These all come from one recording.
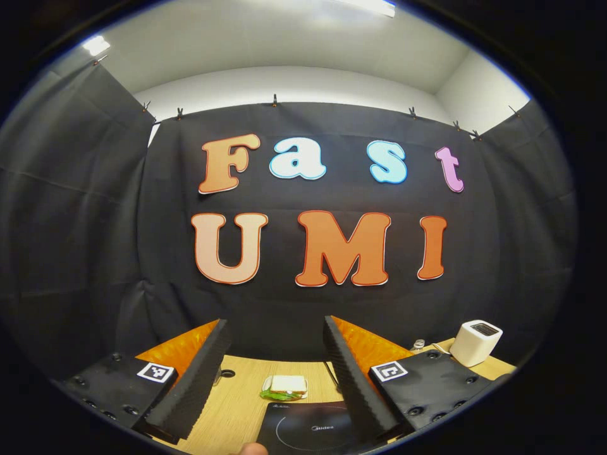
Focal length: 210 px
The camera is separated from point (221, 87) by 39.9 inches.
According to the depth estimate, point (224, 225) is 31.3 inches from the camera.
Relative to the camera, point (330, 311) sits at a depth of 29.0 inches.
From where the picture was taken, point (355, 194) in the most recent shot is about 32.3 inches away.
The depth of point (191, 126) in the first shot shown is 36.3 inches.
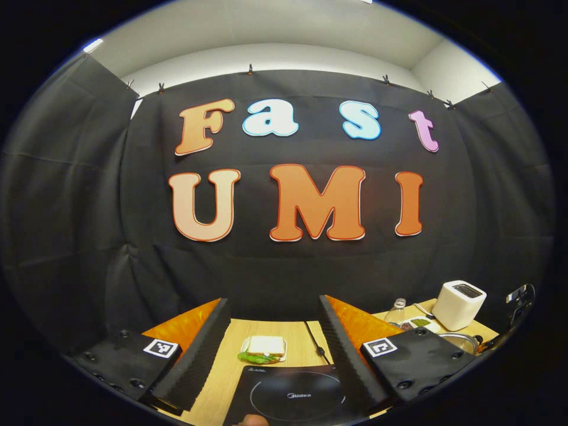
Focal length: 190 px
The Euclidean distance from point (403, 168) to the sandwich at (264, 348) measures 37.6 inches.
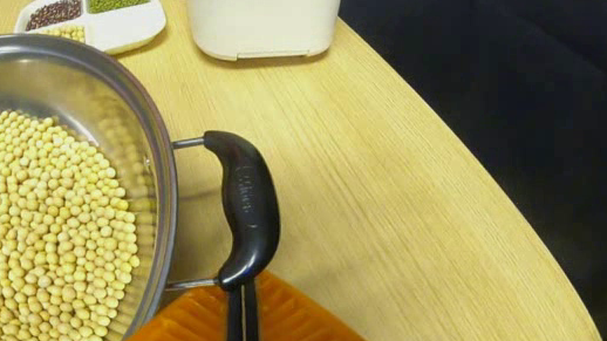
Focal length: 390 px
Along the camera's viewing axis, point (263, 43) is 11.7 inches out.
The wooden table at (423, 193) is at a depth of 10.1 inches.
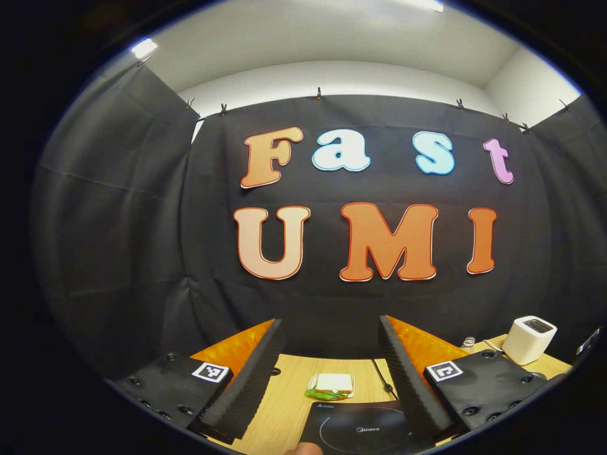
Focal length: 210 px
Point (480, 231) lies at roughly 24.0 inches from the camera.
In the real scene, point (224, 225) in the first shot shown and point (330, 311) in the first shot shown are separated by 23.3 inches, point to point.
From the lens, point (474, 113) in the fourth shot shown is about 25.8 inches away.
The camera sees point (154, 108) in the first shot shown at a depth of 37.4 inches.
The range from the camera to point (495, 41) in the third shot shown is 23.1 inches.
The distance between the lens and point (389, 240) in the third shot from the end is 28.6 inches.
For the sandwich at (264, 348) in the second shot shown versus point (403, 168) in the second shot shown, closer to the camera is the sandwich at (264, 348) in the second shot shown.
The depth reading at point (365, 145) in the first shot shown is 34.4 inches.
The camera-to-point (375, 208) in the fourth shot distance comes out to 28.5 inches.
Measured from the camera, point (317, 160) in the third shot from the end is 28.8 inches away.
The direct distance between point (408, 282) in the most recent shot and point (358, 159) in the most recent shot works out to 23.6 inches.
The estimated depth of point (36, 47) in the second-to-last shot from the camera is 7.5 inches.
